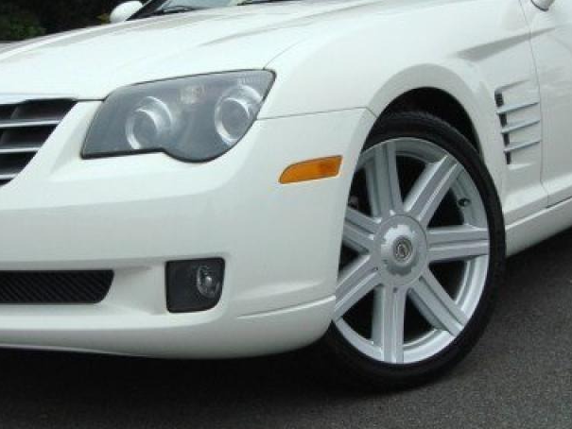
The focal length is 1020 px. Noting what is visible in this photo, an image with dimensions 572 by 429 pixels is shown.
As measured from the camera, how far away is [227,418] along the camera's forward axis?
8.87 ft

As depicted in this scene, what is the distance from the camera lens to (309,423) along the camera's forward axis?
104 inches

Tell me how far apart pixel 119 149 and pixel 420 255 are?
36.7 inches

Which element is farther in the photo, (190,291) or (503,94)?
(503,94)

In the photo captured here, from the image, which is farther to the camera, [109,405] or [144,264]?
[109,405]

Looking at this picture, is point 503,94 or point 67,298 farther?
point 503,94

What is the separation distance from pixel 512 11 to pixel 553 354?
115 centimetres

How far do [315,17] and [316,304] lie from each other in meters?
0.93

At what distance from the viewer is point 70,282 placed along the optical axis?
2450 millimetres

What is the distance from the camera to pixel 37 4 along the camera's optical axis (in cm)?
4999

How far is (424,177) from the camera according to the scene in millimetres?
2907

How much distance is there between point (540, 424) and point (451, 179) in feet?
2.39

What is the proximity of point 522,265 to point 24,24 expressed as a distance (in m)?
45.9

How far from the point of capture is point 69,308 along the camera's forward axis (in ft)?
8.03

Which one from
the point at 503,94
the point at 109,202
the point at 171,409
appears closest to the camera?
the point at 109,202

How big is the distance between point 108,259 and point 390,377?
865 millimetres

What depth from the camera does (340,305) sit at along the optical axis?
263 centimetres

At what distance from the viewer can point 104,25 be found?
12.2ft

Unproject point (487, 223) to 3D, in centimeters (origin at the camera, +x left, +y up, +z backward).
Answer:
(-59, -3, -302)

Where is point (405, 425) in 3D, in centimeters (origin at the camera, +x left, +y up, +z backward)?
(-30, -53, -262)

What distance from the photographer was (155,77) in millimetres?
2513

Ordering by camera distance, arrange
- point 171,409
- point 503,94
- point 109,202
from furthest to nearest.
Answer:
1. point 503,94
2. point 171,409
3. point 109,202

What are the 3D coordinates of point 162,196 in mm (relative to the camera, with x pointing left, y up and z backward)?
(281, 42, -2317)
